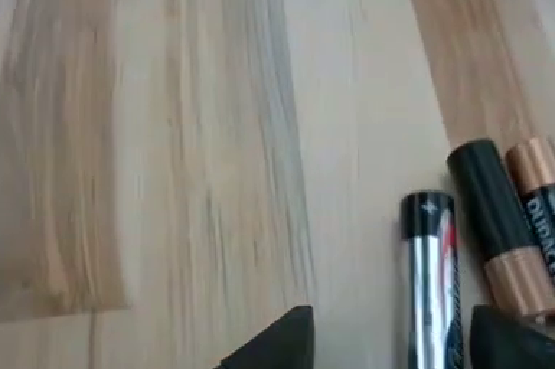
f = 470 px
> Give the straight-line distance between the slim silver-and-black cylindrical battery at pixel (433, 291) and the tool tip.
Straight-line range from the fingertips to the slim silver-and-black cylindrical battery at pixel (433, 291): 13 millimeters.
